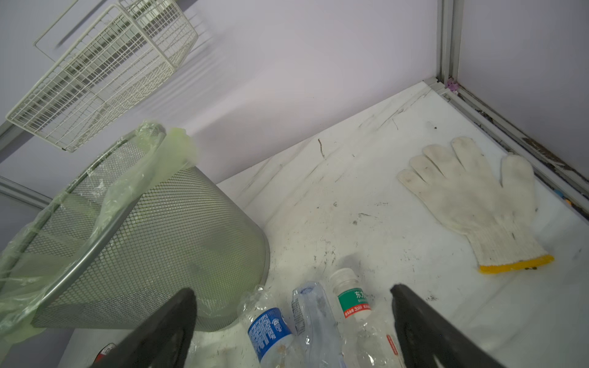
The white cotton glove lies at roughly 29.4cm from the camera.
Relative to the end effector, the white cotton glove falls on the right.
